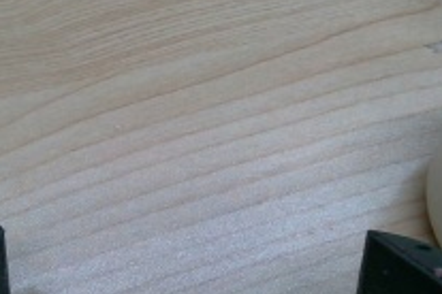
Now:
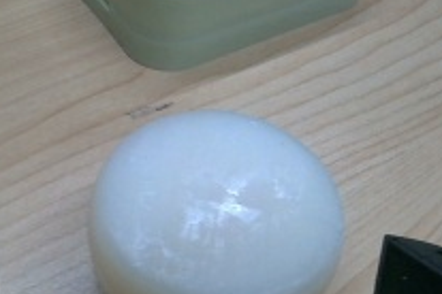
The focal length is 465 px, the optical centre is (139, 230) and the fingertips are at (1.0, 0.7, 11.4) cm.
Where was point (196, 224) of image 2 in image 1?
out of view
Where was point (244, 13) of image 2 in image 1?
out of view
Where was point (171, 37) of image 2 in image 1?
out of view
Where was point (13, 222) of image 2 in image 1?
[304, 144]
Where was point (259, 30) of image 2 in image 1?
out of view
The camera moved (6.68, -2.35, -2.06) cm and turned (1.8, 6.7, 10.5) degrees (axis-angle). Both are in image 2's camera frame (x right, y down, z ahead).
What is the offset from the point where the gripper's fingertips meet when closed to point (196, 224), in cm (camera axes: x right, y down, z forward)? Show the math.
Match in image 1: out of view, so can't triangulate
Depth by eye ≈ 10.8 cm
Right of the camera = (x − centre x) × depth ÷ focal length = (196 − 139) × 10.8 ÷ 465 = 1.3 cm
Down from the camera = (y − centre y) × depth ÷ focal length = (224 − 230) × 10.8 ÷ 465 = -0.1 cm
Offset = (right, down, depth) − fingertips = (1.3, -0.1, 10.8) − (1.0, 0.7, 11.4) = (0.3, -0.8, -0.6) cm
Between the fingers? maybe
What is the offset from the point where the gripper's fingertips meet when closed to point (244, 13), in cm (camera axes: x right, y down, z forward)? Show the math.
Match in image 1: out of view, so can't triangulate
Depth by eye ≈ 17.9 cm
Right of the camera = (x − centre x) × depth ÷ focal length = (244 − 139) × 17.9 ÷ 465 = 4.0 cm
Down from the camera = (y − centre y) × depth ÷ focal length = (13 − 230) × 17.9 ÷ 465 = -8.4 cm
Offset = (right, down, depth) − fingertips = (4.0, -8.4, 17.9) − (1.0, 0.7, 11.4) = (3.0, -9.1, 6.5) cm
Between the fingers? no
